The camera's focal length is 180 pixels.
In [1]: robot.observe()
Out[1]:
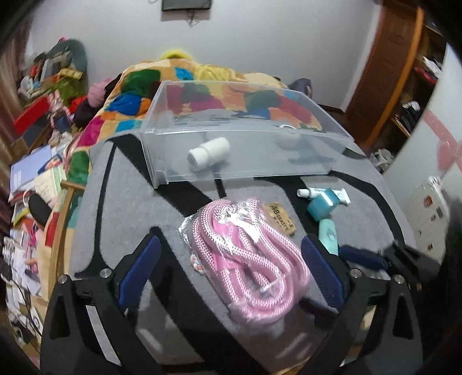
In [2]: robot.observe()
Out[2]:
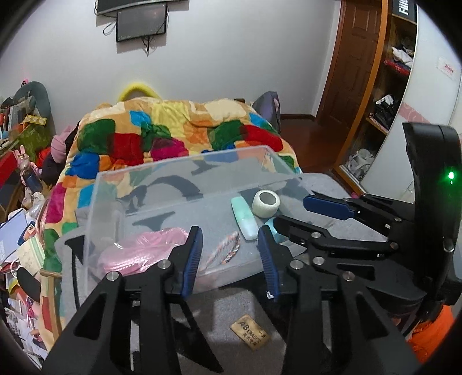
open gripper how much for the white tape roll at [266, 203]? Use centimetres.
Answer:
3.7 cm
